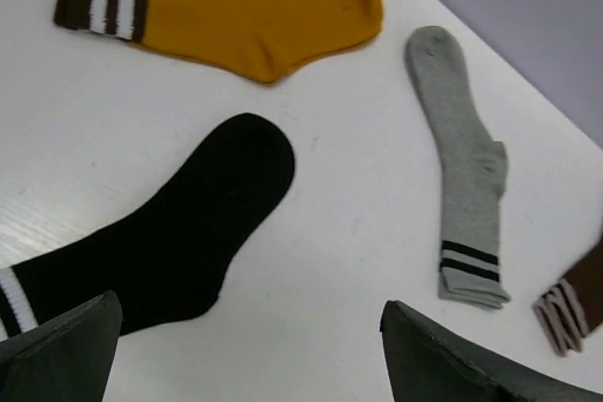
Which of the partly black sock @ (165, 258) or the mustard-yellow sock @ (263, 33) would a right-to-left scan of the image pass over first? -> The mustard-yellow sock
If the image is revealed gradually from the bottom up, which of the mustard-yellow sock @ (263, 33) or the partly black sock @ (165, 258) appears first? -> The partly black sock
Shifting the gripper to the camera's left: is that moving closer to the partly black sock @ (165, 258)? -> Yes
